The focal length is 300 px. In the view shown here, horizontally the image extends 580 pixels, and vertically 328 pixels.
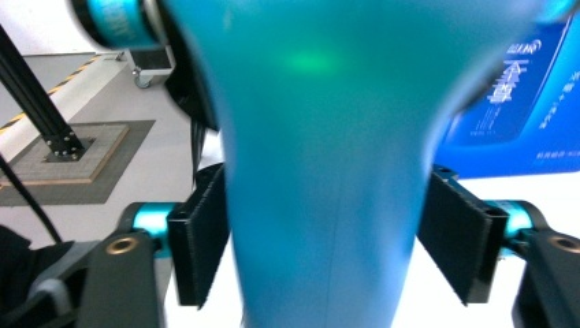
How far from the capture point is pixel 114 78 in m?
2.225

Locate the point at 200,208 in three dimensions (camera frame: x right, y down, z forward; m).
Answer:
(-0.023, 0.012, 0.077)

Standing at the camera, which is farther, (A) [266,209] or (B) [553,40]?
(B) [553,40]

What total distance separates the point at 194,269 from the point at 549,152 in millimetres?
329

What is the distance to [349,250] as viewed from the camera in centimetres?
7.2

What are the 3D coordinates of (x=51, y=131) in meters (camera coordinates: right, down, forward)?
(-1.112, -0.148, 1.375)

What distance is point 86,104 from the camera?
1927mm

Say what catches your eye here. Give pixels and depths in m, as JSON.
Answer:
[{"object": "bottle", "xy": [328, 170], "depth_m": 0.061}]

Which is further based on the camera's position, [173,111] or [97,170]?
[173,111]

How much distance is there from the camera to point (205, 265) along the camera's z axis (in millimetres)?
78

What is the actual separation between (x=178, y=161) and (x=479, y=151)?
53.47 inches

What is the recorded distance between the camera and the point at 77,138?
1.495m

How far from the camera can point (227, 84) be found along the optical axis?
0.226ft

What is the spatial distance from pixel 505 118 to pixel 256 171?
0.260m

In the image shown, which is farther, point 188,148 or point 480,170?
point 188,148

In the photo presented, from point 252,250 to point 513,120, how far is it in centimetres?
26.5

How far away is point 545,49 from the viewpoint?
0.681ft

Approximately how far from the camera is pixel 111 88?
210.1 cm
